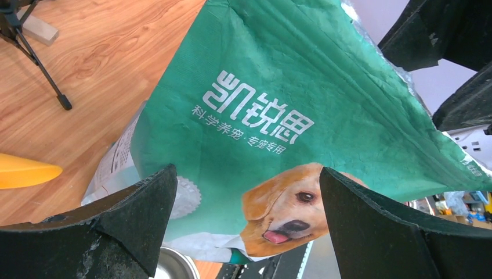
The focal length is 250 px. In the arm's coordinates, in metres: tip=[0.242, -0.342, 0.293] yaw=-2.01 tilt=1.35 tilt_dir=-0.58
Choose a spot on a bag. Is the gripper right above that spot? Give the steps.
Bag: at (282, 100)
Going straight down, the gripper lands at: (237, 176)
Gap right in the image ≈ -0.007 m (measured in the arm's xy plane; from this camera angle, the point appears right of the landing spot)
Gap up in the image ≈ 0.024 m
Image right, in the arm's axes = (cos(yaw), sin(yaw)) = (cos(-2.01), sin(-2.01)) = (-0.425, -0.905)
Image up, in the arm's axes = (-sin(yaw), cos(yaw)) = (0.905, -0.425)
Move = gap right · image right + gap up · image up = -0.007 · (-0.425, -0.905) + 0.024 · (0.905, -0.425) = (0.025, -0.004) m
Goal = tip + move = (0.242, -0.342) + (0.025, -0.004) = (0.267, -0.346) m
Distance to move = √(0.025² + (-0.004)²) = 0.025 m
Lined up (within 0.02 m)? 0.025 ≥ 0.02, so no
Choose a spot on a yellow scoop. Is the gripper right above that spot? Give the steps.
Yellow scoop: at (24, 172)
Going straight down, the gripper lands at: (237, 176)
Gap right in the image ≈ -0.141 m
Gap up in the image ≈ 0.031 m
Image right, in the arm's axes = (cos(yaw), sin(yaw)) = (cos(-2.01), sin(-2.01)) = (-0.425, -0.905)
Image up, in the arm's axes = (-sin(yaw), cos(yaw)) = (0.905, -0.425)
Move = gap right · image right + gap up · image up = -0.141 · (-0.425, -0.905) + 0.031 · (0.905, -0.425) = (0.088, 0.114) m
Goal = tip + move = (0.242, -0.342) + (0.088, 0.114) = (0.330, -0.228) m
Distance to move = √(0.088² + 0.114²) = 0.144 m
Lined up (within 0.02 m)? 0.144 ≥ 0.02, so no
